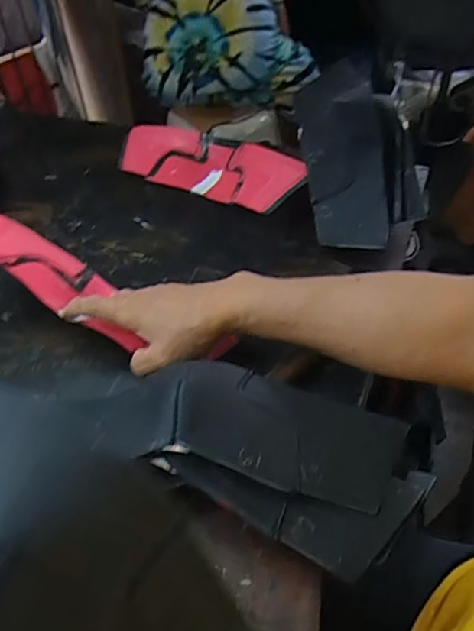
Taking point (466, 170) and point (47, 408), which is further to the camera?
point (466, 170)

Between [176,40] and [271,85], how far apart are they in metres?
0.272

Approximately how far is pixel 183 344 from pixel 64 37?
85.71 inches

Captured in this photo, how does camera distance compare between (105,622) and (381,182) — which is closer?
(105,622)

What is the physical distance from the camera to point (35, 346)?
1.669 ft

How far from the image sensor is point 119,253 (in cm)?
62.0

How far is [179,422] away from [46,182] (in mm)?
565

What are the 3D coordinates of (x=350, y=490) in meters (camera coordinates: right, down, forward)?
(0.072, 0.111, 0.332)

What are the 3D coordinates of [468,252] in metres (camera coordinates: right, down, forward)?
(0.737, -0.201, 1.672)

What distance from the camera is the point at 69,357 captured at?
0.494m

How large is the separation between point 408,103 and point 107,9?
0.872 m

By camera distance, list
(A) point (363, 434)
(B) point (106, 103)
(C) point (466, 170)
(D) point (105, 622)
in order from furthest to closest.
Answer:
(B) point (106, 103) > (C) point (466, 170) > (A) point (363, 434) > (D) point (105, 622)

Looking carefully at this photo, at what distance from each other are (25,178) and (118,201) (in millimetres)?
164

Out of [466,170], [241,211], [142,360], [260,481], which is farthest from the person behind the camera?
[466,170]

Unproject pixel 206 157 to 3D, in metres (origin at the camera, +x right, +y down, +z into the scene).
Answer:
(-0.042, -0.215, 0.717)

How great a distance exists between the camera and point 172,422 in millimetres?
326

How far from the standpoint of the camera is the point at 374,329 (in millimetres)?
380

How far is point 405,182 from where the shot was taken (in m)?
0.564

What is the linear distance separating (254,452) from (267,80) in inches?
46.61

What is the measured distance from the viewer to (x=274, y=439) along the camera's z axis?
340 millimetres

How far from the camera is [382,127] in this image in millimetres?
574

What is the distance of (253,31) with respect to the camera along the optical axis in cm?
123.3

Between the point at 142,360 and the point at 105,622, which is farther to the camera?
the point at 142,360
